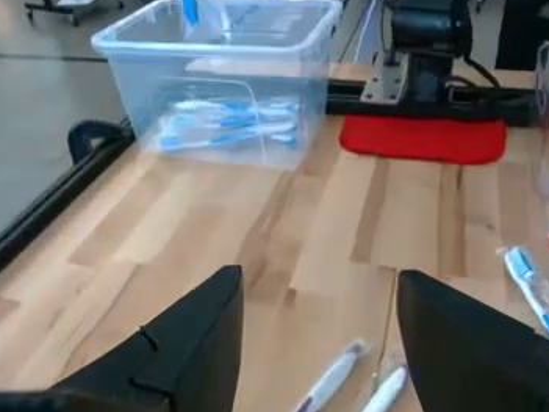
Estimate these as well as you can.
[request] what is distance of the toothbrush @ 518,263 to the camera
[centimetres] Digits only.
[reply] 42.0
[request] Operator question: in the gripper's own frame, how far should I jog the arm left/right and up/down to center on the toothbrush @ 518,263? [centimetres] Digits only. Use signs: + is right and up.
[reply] [19.1, -13.7]
